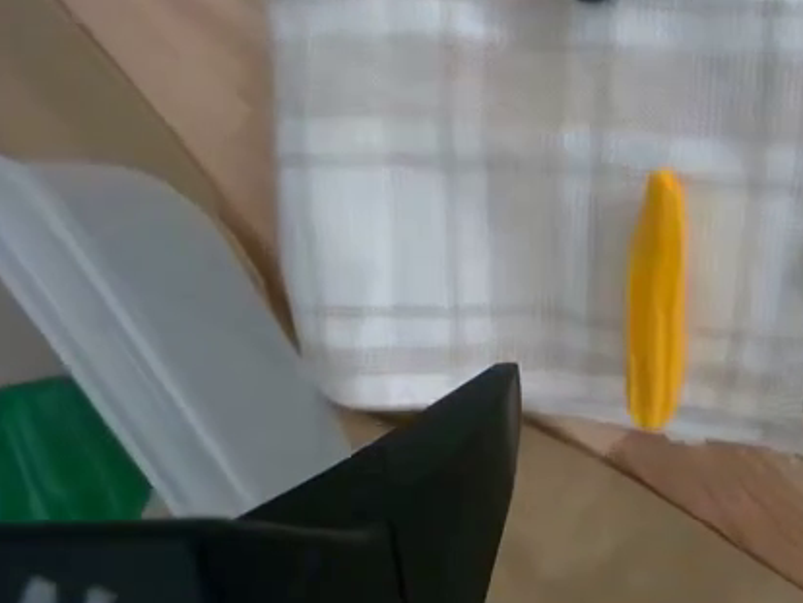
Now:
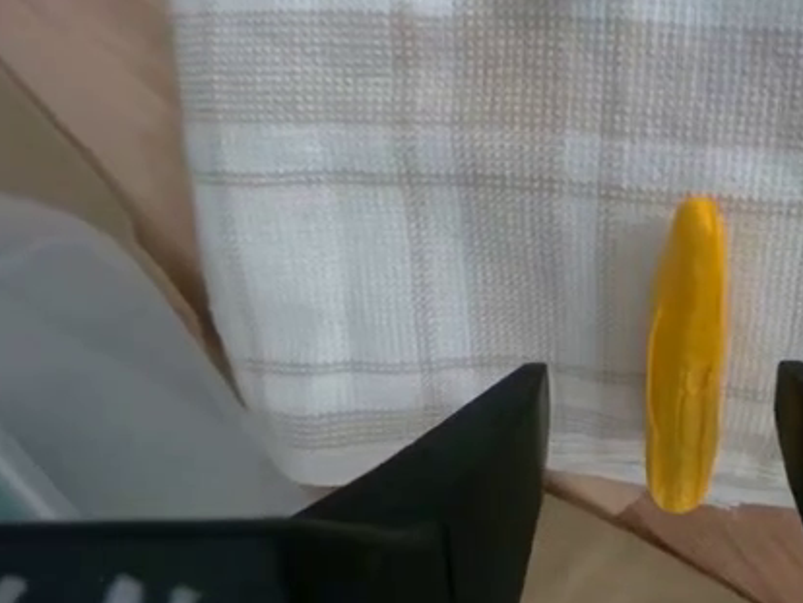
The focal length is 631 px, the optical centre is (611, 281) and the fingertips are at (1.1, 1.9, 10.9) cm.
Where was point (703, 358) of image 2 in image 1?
[670, 296]
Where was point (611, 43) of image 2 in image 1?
[602, 61]
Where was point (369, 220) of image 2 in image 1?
[415, 193]
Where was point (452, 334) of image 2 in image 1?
[476, 287]
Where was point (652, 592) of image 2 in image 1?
[634, 527]
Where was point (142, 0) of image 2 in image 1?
[218, 13]
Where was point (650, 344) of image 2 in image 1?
[630, 293]
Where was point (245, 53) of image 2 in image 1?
[328, 67]
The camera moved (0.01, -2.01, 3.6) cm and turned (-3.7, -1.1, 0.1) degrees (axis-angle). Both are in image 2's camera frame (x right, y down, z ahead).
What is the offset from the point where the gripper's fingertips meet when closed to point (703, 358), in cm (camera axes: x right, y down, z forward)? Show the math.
In image 1: (670, 296)
Lens distortion: small
Corrected for the turn = (670, 296) rotated by (3.7, 1.1, -0.1) degrees = (682, 255)
Disparity in y = 255 − 358 = -103 px
Pixels from centre = 255 − 281 = -26 px
Depth = (focal length × move down − pixels from centre × move ahead) ÷ disparity = (631 × (-2.01) − (-26) × 3.6) ÷ (-103) = (-1268.31 − (-93.6)) ÷ (-103) = -1174.71 ÷ (-103) = 11.4 cm
Right of the camera = (x − centre x) × depth ÷ focal length = (703 − 611) × 11.4 ÷ 631 = 1.7 cm
Down from the camera = (y − centre y) × depth ÷ focal length = (358 − 281) × 11.4 ÷ 631 = 1.4 cm
Offset = (right, down, depth) − fingertips = (1.7, 1.4, 11.4) − (1.1, 1.9, 10.9) = (0.6, -0.5, 0.5) cm
Would the fingertips close on that exact spot? maybe
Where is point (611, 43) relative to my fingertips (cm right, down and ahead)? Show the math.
In image 1: (602, 61)
Lens distortion: small
Corrected for the turn = (602, 61) rotated by (3.7, 1.1, -0.1) degrees = (614, 14)
Disparity in y = 14 − 43 = -29 px
Pixels from centre = 14 − 281 = -267 px
Depth = (focal length × move down − pixels from centre × move ahead) ÷ disparity = (631 × (-2.01) − (-267) × 3.6) ÷ (-29) = (-1268.31 − (-961.2)) ÷ (-29) = -307.11 ÷ (-29) = 10.6 cm
Right of the camera = (x − centre x) × depth ÷ focal length = (611 − 611) × 10.6 ÷ 631 = 0.0 cm
Down from the camera = (y − centre y) × depth ÷ focal length = (43 − 281) × 10.6 ÷ 631 = -4.0 cm
Offset = (right, down, depth) − fingertips = (0.0, -4.0, 10.6) − (1.1, 1.9, 10.9) = (-1.1, -5.9, -0.3) cm
Would the fingertips close on that exact spot? no
